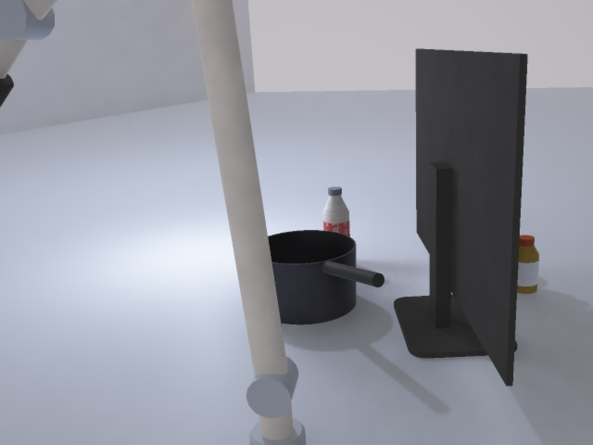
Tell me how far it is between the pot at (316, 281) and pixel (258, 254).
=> 41.8 cm
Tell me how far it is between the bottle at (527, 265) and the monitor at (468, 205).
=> 34.7 cm
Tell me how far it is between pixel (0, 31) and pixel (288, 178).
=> 164.3 cm
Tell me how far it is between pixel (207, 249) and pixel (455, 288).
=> 72.6 cm
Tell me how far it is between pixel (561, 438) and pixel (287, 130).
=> 293.9 cm
